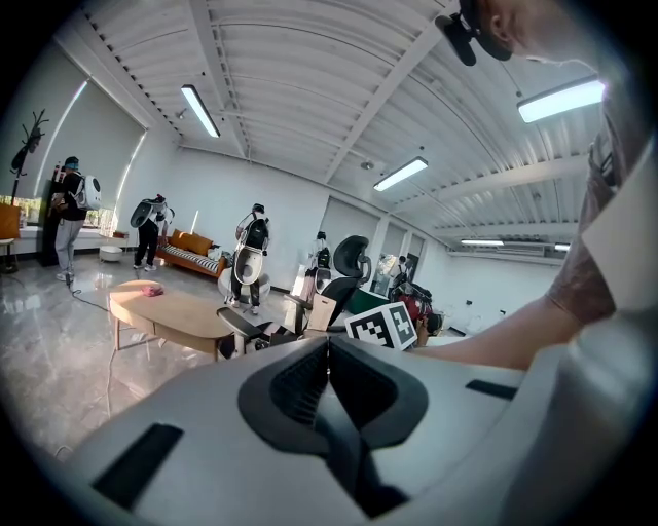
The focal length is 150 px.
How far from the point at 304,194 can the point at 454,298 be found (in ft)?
18.099

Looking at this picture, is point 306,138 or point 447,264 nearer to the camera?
point 306,138

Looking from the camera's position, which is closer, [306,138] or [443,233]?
[306,138]

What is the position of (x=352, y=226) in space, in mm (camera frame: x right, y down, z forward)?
(593, -926, 3880)

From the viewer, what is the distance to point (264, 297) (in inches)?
100.61

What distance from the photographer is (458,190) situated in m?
2.030

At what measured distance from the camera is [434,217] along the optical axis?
348.8cm

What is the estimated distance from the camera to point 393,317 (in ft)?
0.641

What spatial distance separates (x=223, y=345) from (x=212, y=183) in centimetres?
364.4

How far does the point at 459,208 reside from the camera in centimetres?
264.6

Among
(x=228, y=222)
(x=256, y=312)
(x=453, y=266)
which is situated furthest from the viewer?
(x=453, y=266)

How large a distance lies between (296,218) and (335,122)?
210.2 cm

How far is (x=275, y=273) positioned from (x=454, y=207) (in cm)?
422.9

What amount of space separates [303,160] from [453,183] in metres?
2.861

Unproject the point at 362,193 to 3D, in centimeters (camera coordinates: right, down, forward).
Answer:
(81.5, -168.6, 355.2)

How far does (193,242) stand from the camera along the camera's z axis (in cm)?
257.7

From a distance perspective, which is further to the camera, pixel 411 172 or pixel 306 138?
pixel 306 138

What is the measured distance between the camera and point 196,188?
8.724ft

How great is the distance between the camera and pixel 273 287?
3.399m

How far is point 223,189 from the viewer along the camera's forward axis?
2864mm

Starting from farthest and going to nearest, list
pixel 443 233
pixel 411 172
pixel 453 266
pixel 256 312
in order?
1. pixel 453 266
2. pixel 443 233
3. pixel 256 312
4. pixel 411 172

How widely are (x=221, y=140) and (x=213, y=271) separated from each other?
2777 millimetres

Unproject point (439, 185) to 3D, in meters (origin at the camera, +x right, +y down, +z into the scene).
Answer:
(1.988, -1.393, 2.275)
